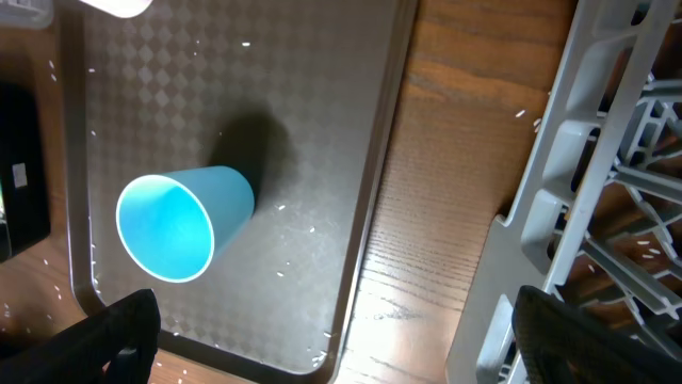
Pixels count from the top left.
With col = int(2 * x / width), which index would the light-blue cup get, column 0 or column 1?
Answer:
column 0
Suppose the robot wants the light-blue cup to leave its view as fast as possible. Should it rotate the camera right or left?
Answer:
right
